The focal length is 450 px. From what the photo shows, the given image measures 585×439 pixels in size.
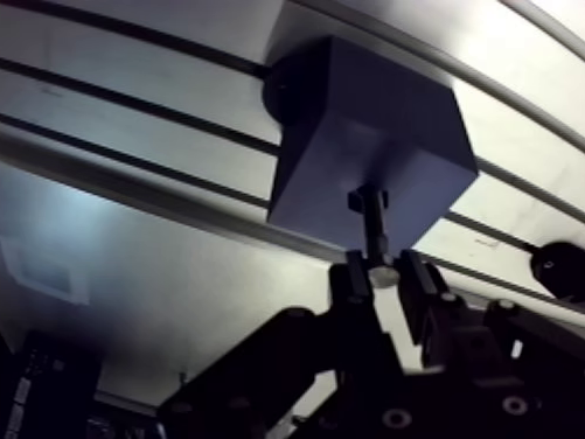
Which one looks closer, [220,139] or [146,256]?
[220,139]

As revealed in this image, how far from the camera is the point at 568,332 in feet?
0.37

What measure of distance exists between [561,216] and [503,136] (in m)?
0.10

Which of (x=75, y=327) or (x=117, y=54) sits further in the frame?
(x=75, y=327)

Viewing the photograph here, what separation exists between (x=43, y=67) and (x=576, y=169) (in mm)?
352

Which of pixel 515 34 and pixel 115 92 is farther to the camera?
pixel 115 92

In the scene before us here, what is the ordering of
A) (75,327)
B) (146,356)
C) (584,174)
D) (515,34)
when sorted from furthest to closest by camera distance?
(146,356)
(75,327)
(584,174)
(515,34)

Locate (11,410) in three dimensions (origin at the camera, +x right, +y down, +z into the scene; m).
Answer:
(-0.369, 0.248, 0.462)

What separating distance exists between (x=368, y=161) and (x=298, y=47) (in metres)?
0.08

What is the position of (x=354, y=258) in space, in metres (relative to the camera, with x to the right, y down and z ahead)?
(0.023, 0.015, 0.166)

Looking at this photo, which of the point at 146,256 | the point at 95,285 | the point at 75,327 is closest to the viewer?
the point at 146,256

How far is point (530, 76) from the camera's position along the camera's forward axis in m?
0.21

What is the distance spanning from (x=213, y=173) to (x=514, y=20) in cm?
20.8

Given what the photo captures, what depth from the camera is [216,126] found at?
0.896 feet

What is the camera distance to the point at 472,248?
1.079 feet

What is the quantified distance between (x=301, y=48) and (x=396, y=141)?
0.08 meters

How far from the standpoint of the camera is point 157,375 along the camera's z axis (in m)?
0.57

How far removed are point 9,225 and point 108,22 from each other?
230mm

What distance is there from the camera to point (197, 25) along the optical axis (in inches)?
8.48

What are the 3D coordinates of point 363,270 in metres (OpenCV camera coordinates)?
(0.025, 0.018, 0.157)

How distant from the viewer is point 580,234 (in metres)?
0.30

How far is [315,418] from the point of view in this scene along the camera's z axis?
92mm

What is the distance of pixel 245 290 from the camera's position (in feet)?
1.25
